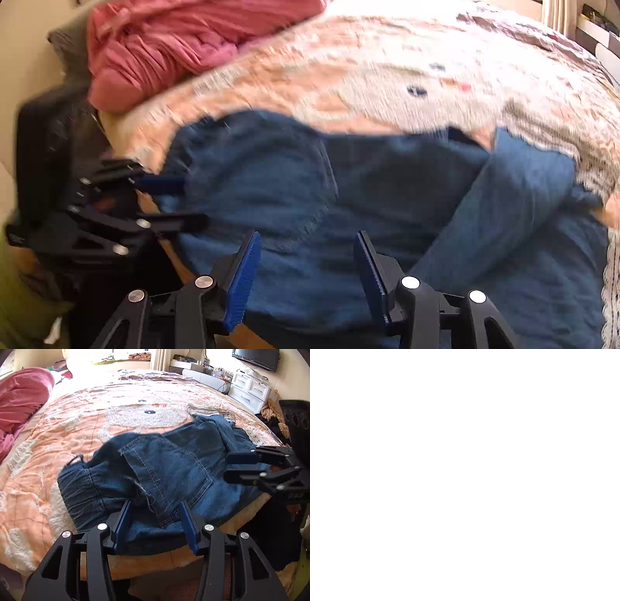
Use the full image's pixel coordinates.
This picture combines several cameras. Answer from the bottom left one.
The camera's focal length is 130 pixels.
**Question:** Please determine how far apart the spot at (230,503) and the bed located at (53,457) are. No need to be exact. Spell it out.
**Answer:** Thirty-one centimetres.

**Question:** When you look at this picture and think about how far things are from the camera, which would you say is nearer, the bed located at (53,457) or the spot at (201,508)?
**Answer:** The spot at (201,508).

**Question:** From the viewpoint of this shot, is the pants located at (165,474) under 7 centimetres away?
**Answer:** No.

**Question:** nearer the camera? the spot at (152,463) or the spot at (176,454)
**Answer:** The spot at (152,463).

